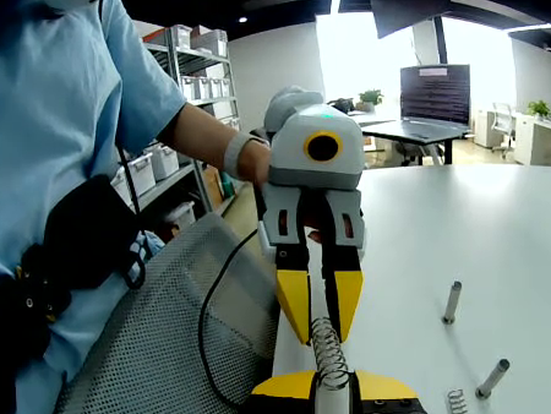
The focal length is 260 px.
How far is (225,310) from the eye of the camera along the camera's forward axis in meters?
0.29

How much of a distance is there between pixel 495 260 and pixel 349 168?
0.31m

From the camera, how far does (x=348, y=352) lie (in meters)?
0.24

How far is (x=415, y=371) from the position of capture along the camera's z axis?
19.2cm

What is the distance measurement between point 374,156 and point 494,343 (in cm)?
392.6

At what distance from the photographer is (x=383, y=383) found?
7.8 centimetres

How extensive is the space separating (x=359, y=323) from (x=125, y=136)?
1.289ft

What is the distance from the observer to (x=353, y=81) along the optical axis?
3.91 metres

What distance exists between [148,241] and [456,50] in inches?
202.18

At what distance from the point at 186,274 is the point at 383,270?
27.2cm

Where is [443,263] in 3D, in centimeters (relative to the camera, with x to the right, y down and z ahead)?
(25.0, 8.0, 32.2)

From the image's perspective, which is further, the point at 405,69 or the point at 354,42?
the point at 354,42

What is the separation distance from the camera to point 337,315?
0.490 ft

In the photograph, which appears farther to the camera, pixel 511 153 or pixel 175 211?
pixel 511 153

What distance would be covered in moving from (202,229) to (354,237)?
0.677 ft

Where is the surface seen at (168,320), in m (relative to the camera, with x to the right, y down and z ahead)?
(-0.115, 0.109, 0.233)

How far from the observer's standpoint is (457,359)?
0.604 ft

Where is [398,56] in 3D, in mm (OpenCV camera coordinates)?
(1885, -2663, 3536)

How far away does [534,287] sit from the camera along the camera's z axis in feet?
0.70

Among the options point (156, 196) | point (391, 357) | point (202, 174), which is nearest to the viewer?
point (391, 357)

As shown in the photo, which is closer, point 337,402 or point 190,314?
point 337,402

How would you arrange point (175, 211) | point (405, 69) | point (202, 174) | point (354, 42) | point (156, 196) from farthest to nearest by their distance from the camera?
point (354, 42)
point (202, 174)
point (175, 211)
point (156, 196)
point (405, 69)

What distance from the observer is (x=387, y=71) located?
12.038ft
